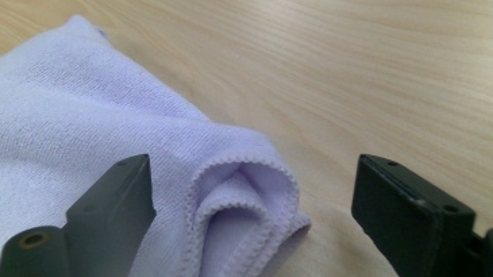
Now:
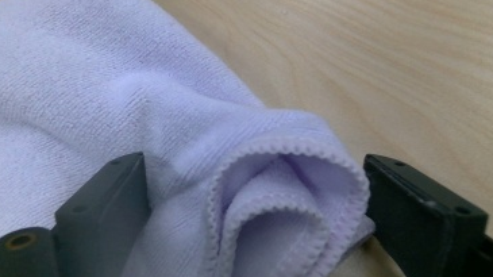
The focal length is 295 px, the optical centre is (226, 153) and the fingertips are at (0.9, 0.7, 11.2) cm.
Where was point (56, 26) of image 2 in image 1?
[44, 78]
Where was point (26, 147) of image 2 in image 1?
[21, 177]
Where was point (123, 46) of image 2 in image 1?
[101, 92]
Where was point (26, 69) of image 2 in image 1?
[17, 108]
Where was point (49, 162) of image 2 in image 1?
[40, 186]
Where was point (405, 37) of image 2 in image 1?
[333, 72]
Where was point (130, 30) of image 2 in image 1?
[107, 79]
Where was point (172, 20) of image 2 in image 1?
[141, 70]
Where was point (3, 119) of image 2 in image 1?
out of view
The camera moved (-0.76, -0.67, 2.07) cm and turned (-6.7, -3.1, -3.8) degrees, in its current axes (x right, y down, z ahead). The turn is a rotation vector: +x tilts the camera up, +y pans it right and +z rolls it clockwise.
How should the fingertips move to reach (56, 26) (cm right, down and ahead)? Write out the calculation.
In image 1: (44, 78)
Lens distortion: small
Corrected for the turn = (44, 78) rotated by (6.7, 3.1, 3.8) degrees = (65, 31)
Disparity in x = 65 - 56 = 9 px, too small to triangulate
Depth ≈ 11.7 cm
Right of the camera = (x - centre x) * depth / focal length = (56 - 226) * 11.7 / 295 = -6.7 cm
Down from the camera = (y - centre y) * depth / focal length = (26 - 153) * 11.7 / 295 = -5.0 cm
Offset = (right, down, depth) - fingertips = (-6.7, -5.0, 11.7) - (0.9, 0.7, 11.2) = (-7.6, -5.7, 0.5) cm
Would closing now pinch that exact spot? no
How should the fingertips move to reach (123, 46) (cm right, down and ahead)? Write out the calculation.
In image 1: (101, 92)
Lens distortion: small
Corrected for the turn = (101, 92) rotated by (6.7, 3.1, 3.8) degrees = (121, 49)
Disparity in y = 49 - 46 = 3 px, too small to triangulate
Depth ≈ 11.7 cm
Right of the camera = (x - centre x) * depth / focal length = (123 - 226) * 11.7 / 295 = -4.1 cm
Down from the camera = (y - centre y) * depth / focal length = (46 - 153) * 11.7 / 295 = -4.2 cm
Offset = (right, down, depth) - fingertips = (-4.1, -4.2, 11.7) - (0.9, 0.7, 11.2) = (-5.0, -4.9, 0.5) cm
Would closing now pinch that exact spot? no
